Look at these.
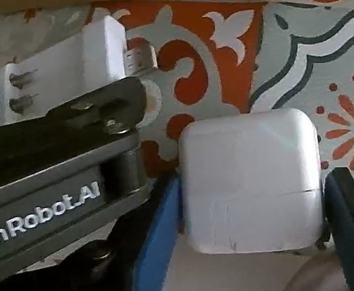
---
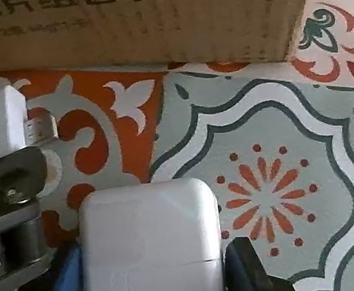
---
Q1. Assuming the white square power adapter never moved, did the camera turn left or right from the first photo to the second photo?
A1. right

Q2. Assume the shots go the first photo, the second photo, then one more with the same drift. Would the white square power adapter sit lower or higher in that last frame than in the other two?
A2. lower

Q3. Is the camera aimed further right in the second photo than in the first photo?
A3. yes

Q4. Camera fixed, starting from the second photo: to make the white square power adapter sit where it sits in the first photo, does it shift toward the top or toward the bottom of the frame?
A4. toward the top

